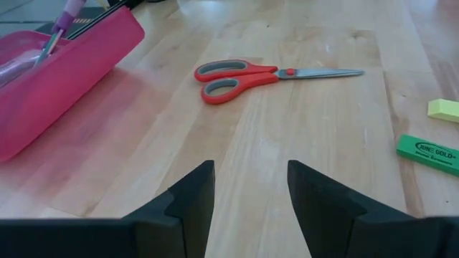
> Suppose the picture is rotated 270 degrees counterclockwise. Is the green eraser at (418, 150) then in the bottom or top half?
Bottom
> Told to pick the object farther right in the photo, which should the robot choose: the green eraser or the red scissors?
The green eraser
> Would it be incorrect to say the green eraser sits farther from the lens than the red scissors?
Yes
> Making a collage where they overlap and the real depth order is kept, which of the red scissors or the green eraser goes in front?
The green eraser
